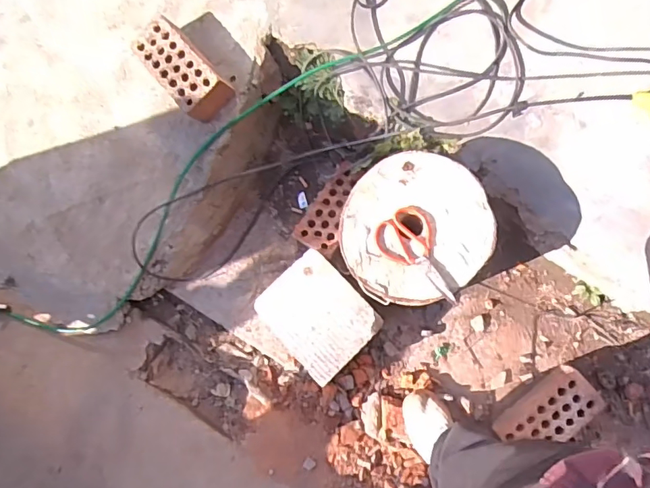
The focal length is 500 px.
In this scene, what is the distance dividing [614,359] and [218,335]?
3.260 feet

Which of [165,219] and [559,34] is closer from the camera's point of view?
[559,34]

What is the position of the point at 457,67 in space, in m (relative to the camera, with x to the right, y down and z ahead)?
(0.288, -0.382, 1.081)

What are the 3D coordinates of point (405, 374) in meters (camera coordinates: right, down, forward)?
(0.202, 0.326, 1.228)

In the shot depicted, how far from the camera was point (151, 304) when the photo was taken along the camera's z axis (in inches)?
51.27

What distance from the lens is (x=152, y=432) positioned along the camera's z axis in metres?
1.271

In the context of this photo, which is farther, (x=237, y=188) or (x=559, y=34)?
(x=237, y=188)

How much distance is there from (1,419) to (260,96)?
1.083 meters

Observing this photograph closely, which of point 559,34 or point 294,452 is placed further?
point 294,452

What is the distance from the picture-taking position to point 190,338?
52.32 inches

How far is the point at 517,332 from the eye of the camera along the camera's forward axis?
4.040ft

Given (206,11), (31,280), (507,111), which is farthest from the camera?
(31,280)

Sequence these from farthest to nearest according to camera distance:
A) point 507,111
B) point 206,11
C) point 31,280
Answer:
1. point 31,280
2. point 206,11
3. point 507,111

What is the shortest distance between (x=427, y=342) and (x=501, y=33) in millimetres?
724

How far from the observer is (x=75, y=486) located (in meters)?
1.263

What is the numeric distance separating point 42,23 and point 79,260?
1.924 feet

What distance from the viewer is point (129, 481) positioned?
1.255m

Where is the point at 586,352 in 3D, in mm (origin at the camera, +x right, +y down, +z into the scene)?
(643, 267, 1211)

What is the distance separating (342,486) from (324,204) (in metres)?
0.692

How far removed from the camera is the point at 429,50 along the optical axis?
1.090m

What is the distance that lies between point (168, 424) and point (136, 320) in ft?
0.923

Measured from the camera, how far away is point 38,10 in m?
1.234

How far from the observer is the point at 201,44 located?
1.173 meters
